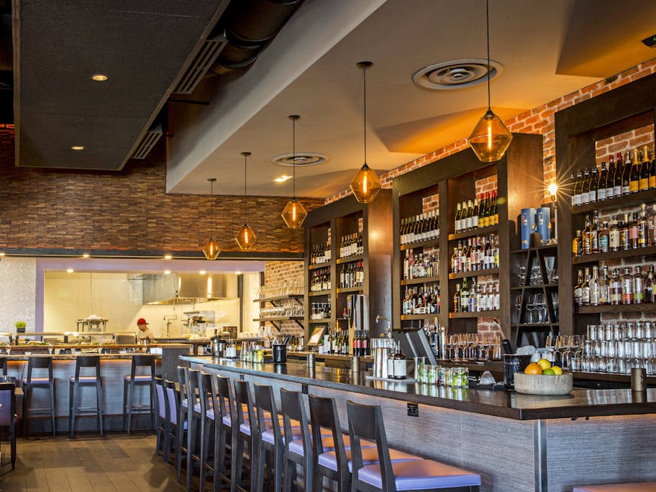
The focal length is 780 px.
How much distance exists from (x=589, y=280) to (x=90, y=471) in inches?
186

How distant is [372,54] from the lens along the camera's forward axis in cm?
551

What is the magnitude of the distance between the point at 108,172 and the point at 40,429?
12.8ft

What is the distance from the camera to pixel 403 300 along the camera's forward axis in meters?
9.00

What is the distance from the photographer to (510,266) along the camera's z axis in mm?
6909

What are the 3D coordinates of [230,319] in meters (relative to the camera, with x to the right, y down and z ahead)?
(-2.14, 1.62, 17.10)

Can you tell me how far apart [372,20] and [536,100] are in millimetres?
2439

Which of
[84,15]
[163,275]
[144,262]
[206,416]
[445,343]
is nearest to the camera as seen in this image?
[84,15]

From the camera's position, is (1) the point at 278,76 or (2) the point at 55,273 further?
(2) the point at 55,273

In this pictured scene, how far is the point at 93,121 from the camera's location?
7.78 m

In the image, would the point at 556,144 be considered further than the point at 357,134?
No

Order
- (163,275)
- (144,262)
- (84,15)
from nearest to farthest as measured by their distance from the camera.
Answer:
(84,15) < (144,262) < (163,275)

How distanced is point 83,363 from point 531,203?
226 inches

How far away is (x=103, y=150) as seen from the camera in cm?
928

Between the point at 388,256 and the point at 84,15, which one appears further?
the point at 388,256

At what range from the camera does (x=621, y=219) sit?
6117 millimetres

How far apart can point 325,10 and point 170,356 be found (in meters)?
5.22

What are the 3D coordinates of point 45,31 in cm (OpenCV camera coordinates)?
(-188, -143, 517)

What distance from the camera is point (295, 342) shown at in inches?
487

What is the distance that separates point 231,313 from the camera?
56.0ft

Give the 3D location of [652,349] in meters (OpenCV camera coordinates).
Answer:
(2.10, 0.67, 5.12)

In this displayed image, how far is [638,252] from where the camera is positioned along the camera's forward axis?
558 centimetres

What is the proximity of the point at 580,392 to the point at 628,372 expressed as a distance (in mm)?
1627
